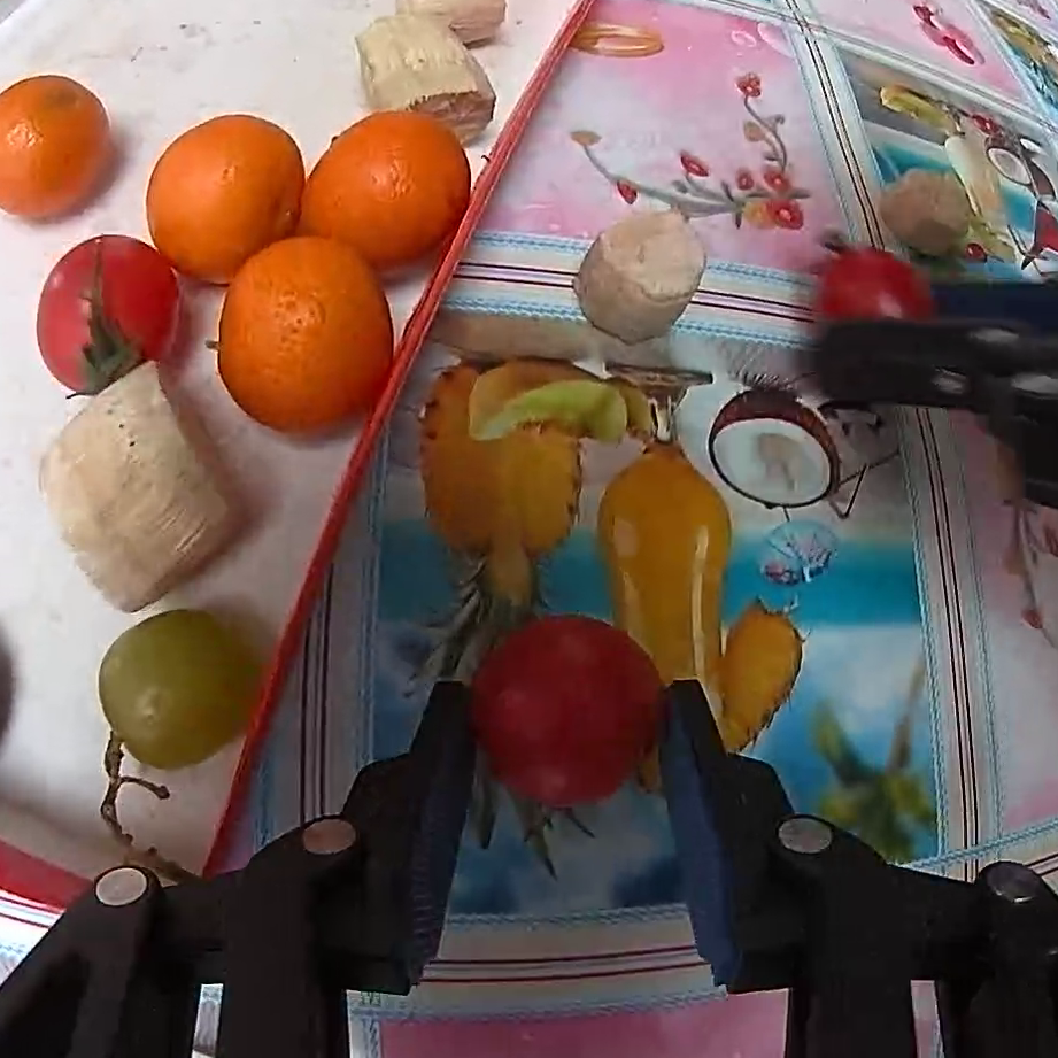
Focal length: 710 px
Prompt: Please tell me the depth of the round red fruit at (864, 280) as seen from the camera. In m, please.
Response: about 0.147m

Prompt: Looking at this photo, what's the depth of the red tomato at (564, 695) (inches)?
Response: about 4.2in

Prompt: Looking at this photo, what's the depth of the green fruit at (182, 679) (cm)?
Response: about 9.7cm

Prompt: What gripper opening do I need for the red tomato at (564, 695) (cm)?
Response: about 3.2cm

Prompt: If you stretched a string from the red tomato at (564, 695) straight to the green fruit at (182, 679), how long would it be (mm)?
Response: about 61mm

